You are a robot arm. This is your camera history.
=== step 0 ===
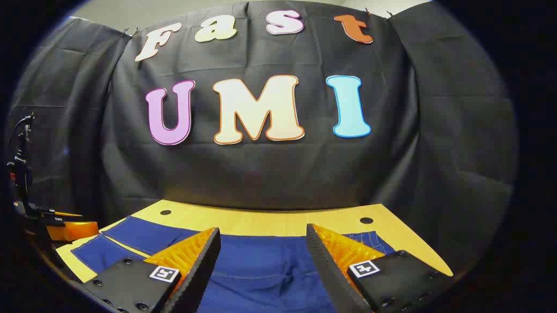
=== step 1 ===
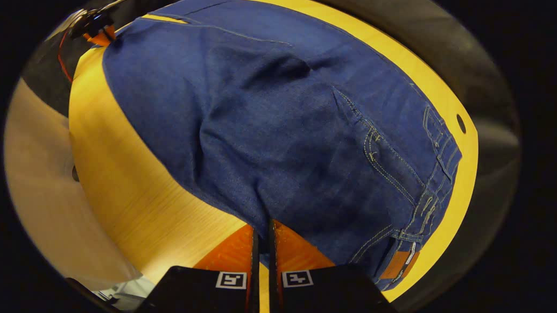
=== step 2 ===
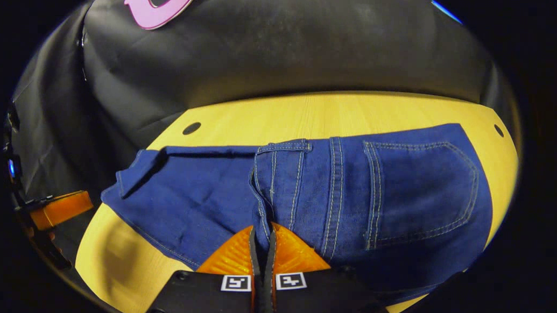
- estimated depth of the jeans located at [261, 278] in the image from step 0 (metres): 0.33
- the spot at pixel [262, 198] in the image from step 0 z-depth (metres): 0.76
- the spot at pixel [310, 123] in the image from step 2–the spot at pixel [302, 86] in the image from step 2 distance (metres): 0.13
